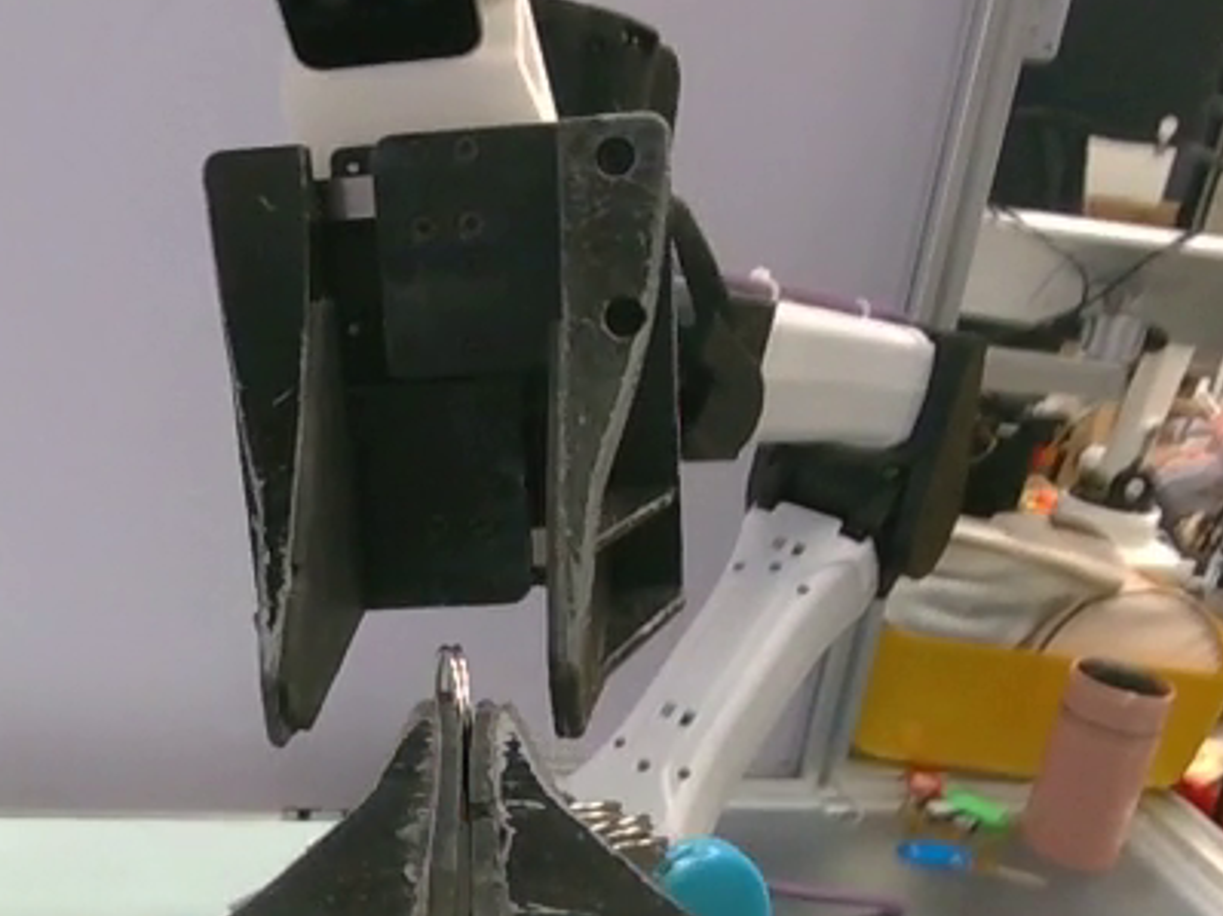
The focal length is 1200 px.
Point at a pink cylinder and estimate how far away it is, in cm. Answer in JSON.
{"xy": [1104, 733], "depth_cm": 78.3}
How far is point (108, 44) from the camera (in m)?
0.659
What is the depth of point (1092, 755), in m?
0.792
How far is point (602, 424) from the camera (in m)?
0.233
